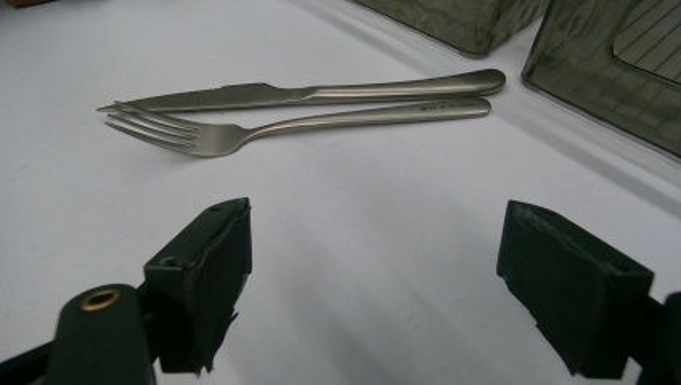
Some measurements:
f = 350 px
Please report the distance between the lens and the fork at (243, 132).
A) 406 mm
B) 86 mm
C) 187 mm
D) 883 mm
C) 187 mm
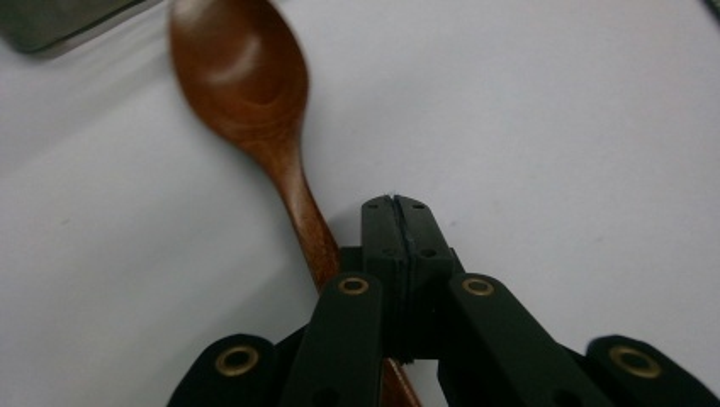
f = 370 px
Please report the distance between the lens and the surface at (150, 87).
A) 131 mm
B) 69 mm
A) 131 mm
